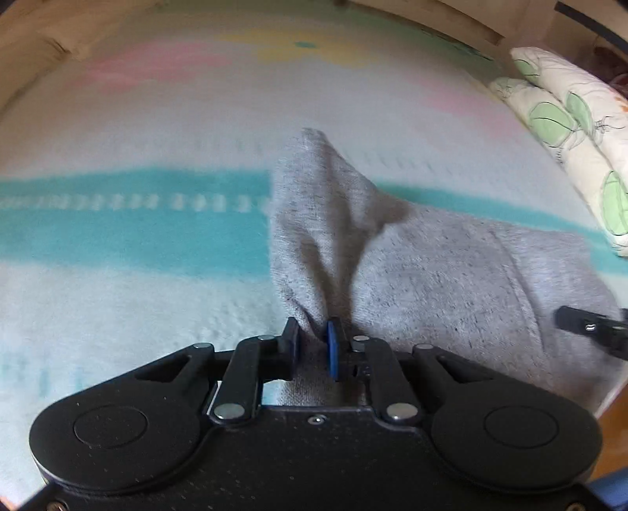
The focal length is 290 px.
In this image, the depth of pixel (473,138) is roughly 36.5 cm.
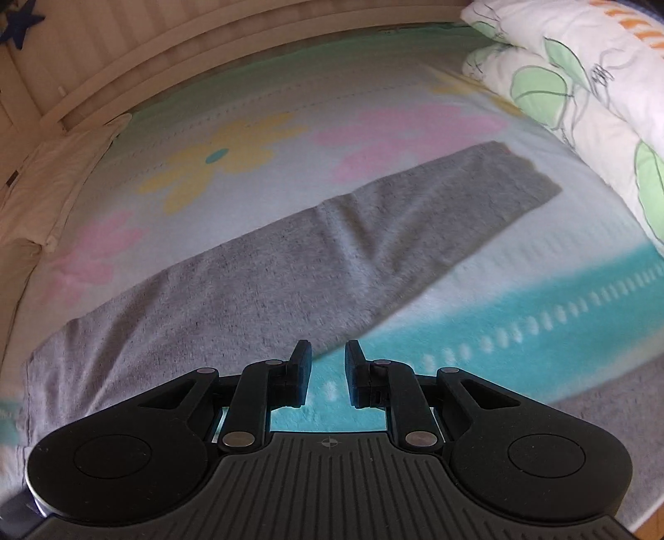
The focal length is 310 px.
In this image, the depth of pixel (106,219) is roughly 46.6 cm.
